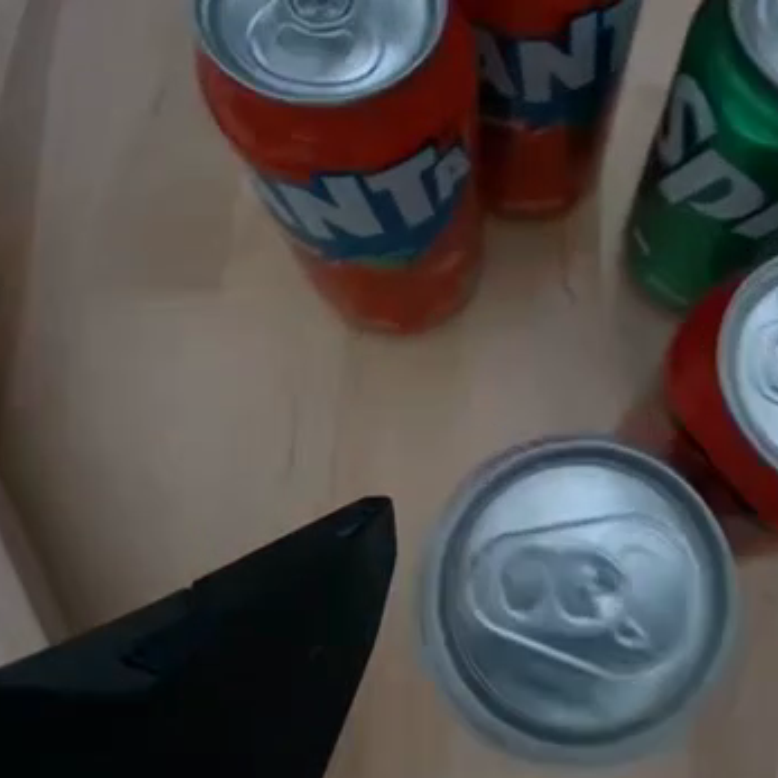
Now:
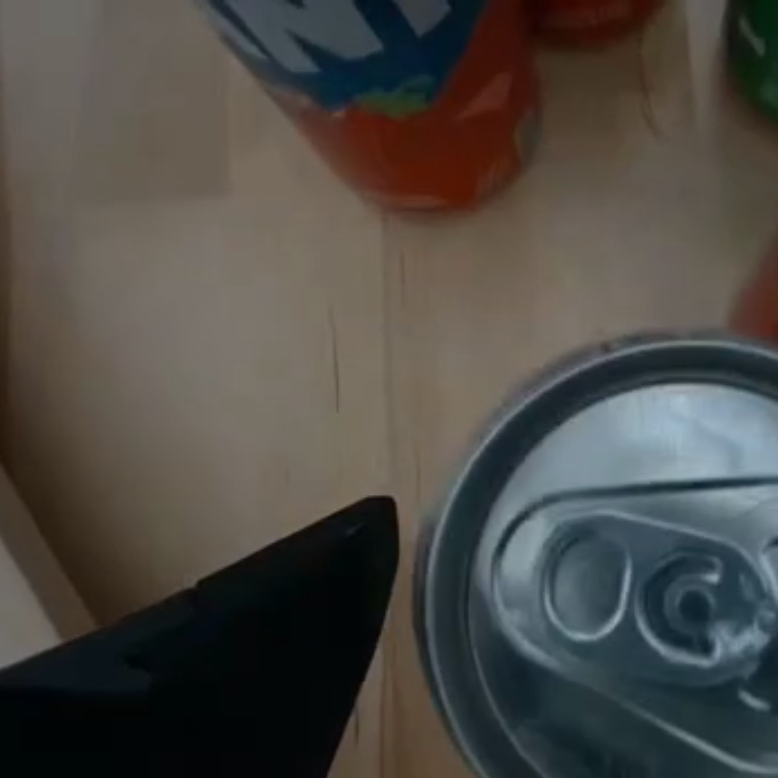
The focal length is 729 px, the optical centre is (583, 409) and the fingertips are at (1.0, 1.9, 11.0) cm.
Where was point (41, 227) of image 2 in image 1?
[51, 301]
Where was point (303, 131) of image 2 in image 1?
[303, 265]
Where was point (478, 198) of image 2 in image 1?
[426, 325]
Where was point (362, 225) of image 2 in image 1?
[327, 330]
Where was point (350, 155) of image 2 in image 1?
[335, 288]
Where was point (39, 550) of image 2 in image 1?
[29, 562]
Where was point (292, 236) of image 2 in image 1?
[269, 332]
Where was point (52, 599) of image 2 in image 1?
[37, 603]
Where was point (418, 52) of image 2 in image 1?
[405, 237]
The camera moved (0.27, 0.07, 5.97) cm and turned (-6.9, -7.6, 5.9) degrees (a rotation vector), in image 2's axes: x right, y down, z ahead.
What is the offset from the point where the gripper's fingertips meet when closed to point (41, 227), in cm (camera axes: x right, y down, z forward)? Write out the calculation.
In image 1: (51, 301)
Lens distortion: small
Corrected for the turn = (51, 301) rotated by (6.9, 7.6, -5.9) degrees = (166, 270)
Parallax in x = 166 − 41 = 125 px
Pixels from centre = 166 − 583 = -417 px
Depth = (focal length × move right − pixels from centre × move ahead) / parallax = (729 × 0.27 − (-417) × 5.97) / 125 = (196.83 − (-2489.49)) / 125 = 2686.32 / 125 = 21.5 cm
Right of the camera ≈ -16.2 cm
Down from the camera ≈ -5.5 cm
From the fingertips = (right, down, depth) − fingertips = (-16.2, -5.5, 21.5) − (1.0, 1.9, 11.0) = (-17.2, -7.4, 10.5) cm
Between the fingers? no
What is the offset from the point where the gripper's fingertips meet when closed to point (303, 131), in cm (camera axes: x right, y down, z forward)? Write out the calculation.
In image 1: (303, 265)
Lens distortion: small
Corrected for the turn = (303, 265) rotated by (6.9, 7.6, -5.9) degrees = (385, 204)
Parallax in x = 385 − 303 = 82 px
Pixels from centre = 385 − 583 = -198 px
Depth = (focal length × move right − pixels from centre × move ahead) / parallax = (729 × 0.27 − (-198) × 5.97) / 82 = (196.83 − (-1182.06)) / 82 = 1378.89 / 82 = 16.8 cm
Right of the camera = (x − centre x) × depth / focal length = (303 − 583) × 16.8 / 729 = -6.5 cm
Down from the camera = (y − centre y) × depth / focal length = (131 − 409) × 16.8 / 729 = -6.4 cm
From the fingertips = (right, down, depth) − fingertips = (-6.5, -6.4, 16.8) − (1.0, 1.9, 11.0) = (-7.5, -8.3, 5.8) cm
Between the fingers? no
